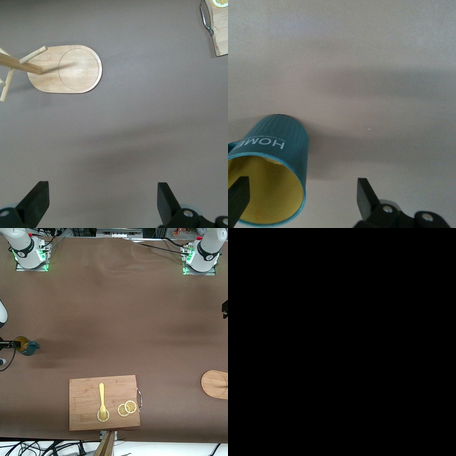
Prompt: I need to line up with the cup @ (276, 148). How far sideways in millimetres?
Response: Left by 25 mm.

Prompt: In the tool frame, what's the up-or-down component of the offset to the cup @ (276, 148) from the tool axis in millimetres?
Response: Up by 31 mm.

